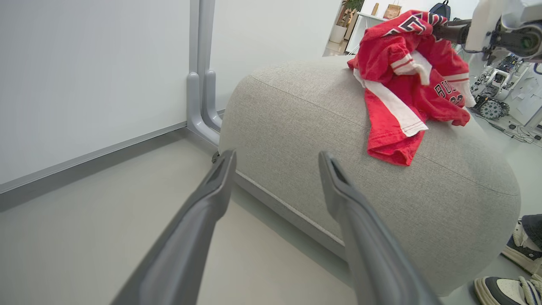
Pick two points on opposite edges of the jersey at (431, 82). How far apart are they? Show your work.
True span ≈ 17.2 cm
Edges: (365, 98), (468, 74)
Span in pixels = √((468 - 365)² + (98 - 74)²) = 106 px
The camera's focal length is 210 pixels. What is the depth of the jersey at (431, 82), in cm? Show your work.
Distance from the camera = focal length × true span / span in pixels = 210 × 17.2 / 106 = 34.1 cm
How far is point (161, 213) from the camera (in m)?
0.50
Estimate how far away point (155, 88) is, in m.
0.56
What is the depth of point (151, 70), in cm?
53.4
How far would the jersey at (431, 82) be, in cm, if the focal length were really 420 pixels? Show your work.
Distance from the camera = focal length × true span / span in pixels = 420 × 17.2 / 106 = 68.2 cm
